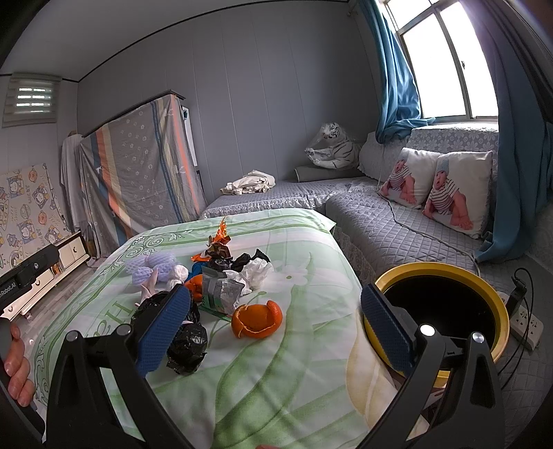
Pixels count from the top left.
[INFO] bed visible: yes
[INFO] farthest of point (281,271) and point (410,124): point (410,124)
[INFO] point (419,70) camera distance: 1.27 m
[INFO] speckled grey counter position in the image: not in the image
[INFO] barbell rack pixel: no barbell rack visible
